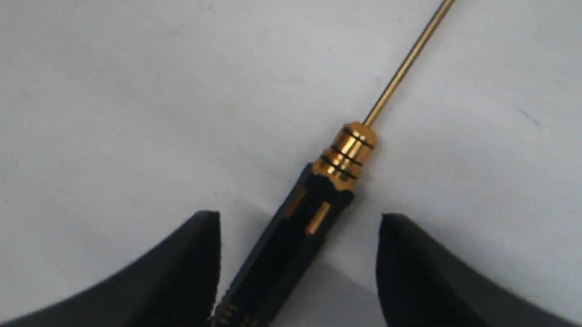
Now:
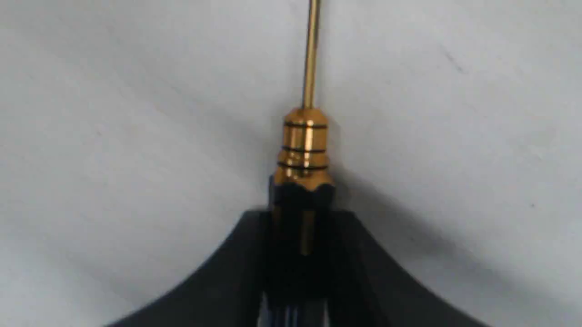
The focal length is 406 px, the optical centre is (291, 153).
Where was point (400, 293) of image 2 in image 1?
on the gripper
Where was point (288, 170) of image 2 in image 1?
moved
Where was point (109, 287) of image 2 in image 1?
out of view
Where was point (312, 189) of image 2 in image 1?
moved
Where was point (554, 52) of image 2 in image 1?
out of view
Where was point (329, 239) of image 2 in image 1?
on the gripper
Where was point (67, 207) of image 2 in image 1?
hidden
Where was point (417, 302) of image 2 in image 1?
on the gripper
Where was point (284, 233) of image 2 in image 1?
on the gripper
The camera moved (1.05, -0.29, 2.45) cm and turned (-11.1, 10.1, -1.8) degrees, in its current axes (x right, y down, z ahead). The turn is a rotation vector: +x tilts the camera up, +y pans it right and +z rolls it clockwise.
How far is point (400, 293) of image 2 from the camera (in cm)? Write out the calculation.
Same point in image 1: it moves with the camera, so can't triangulate
Estimated depth ≈ 7.4 cm
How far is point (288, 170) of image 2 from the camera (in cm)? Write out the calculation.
Same point in image 1: it moved, so can't triangulate
Estimated depth ≈ 10.3 cm
